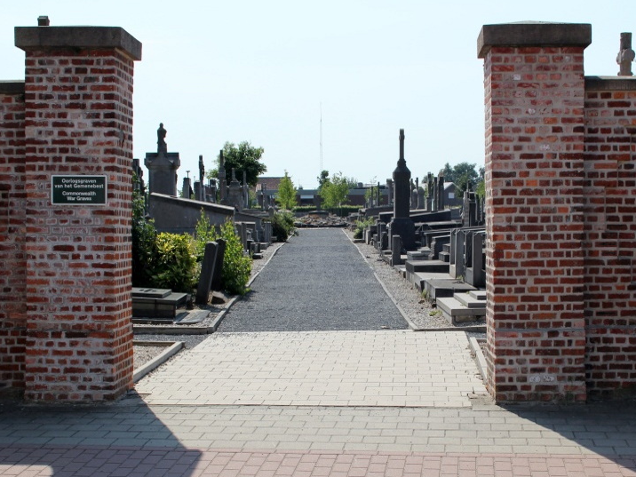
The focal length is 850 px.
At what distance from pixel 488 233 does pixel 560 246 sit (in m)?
0.64

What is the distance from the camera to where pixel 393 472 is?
5731 mm

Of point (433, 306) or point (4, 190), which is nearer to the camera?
point (4, 190)

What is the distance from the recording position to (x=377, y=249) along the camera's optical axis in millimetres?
31222

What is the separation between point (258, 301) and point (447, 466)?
1053 cm

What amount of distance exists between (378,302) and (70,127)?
911 cm

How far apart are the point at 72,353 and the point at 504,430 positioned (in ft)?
12.7

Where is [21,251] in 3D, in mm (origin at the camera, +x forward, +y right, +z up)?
(7980, -2760, -125)

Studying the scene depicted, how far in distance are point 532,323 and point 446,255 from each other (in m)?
12.0

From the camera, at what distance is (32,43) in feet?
25.0

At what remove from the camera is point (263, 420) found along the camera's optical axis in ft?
23.3

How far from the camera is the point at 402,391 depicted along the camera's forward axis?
817 cm

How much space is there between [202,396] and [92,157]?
2.44 metres

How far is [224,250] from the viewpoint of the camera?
1665 cm

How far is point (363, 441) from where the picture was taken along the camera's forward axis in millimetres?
6456

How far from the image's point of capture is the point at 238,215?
37.6 metres

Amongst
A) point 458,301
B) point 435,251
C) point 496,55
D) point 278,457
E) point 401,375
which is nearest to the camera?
point 278,457

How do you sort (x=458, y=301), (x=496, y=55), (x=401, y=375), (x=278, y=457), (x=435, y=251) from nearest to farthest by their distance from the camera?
(x=278, y=457), (x=496, y=55), (x=401, y=375), (x=458, y=301), (x=435, y=251)

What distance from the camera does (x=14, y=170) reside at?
7.95m

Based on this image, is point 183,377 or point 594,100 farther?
point 183,377

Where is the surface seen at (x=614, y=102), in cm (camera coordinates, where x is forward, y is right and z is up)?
(763, 266, 122)

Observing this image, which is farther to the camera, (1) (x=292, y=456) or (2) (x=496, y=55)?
(2) (x=496, y=55)

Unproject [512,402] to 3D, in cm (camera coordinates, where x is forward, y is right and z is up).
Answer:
(756, 173, -146)
